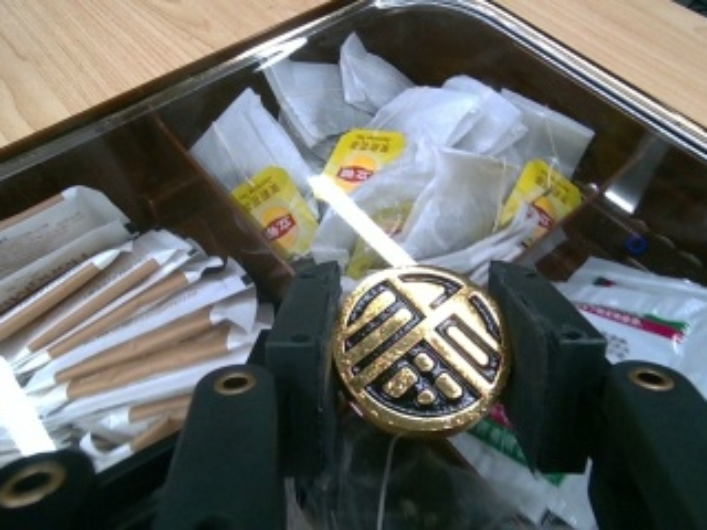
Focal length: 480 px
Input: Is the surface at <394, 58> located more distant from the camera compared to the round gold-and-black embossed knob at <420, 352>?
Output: Yes.
